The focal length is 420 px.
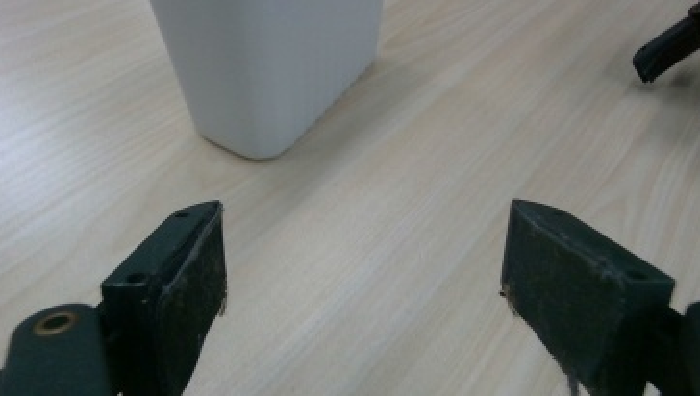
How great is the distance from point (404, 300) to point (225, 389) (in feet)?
0.28

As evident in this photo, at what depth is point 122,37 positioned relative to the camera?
329 millimetres

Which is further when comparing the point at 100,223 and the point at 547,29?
the point at 547,29

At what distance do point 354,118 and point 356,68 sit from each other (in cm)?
4.1

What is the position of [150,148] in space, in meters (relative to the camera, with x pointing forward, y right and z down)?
(0.250, -0.122, -0.030)

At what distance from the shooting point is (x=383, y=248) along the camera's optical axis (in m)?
0.21

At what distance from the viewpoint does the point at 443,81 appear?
30.9 cm

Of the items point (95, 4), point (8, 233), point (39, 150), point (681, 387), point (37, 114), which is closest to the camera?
point (681, 387)

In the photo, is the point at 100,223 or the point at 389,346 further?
the point at 100,223

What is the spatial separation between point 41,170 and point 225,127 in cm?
11.2

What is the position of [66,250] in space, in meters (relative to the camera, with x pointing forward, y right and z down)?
(0.202, -0.142, 0.027)

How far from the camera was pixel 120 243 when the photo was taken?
207 millimetres

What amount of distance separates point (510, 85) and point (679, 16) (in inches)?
8.47

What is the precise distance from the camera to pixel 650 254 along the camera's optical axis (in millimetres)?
222

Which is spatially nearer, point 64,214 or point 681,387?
point 681,387

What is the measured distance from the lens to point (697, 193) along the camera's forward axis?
0.828 ft

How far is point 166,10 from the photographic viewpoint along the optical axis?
194 mm

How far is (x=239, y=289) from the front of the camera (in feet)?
0.64

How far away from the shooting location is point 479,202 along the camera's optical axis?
0.24 metres

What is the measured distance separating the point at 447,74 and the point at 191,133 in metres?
0.19

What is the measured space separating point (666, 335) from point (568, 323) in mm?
16

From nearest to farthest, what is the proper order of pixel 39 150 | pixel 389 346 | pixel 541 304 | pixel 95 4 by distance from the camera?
pixel 541 304 → pixel 389 346 → pixel 39 150 → pixel 95 4

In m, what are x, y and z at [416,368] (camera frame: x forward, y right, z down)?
(0.178, 0.028, 0.072)
